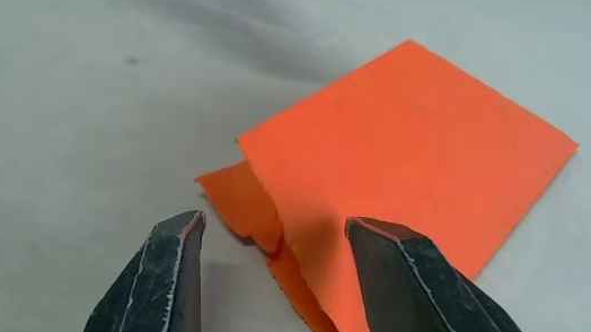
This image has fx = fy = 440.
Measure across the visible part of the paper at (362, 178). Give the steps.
Actual size ≈ 7.3 cm
Endpoints: (281, 114), (479, 271)
Size in pixels = √((479 - 281)² + (271 - 114)²) = 253 px
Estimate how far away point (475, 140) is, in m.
0.15
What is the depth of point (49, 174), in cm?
12.2
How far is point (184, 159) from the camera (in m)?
0.13
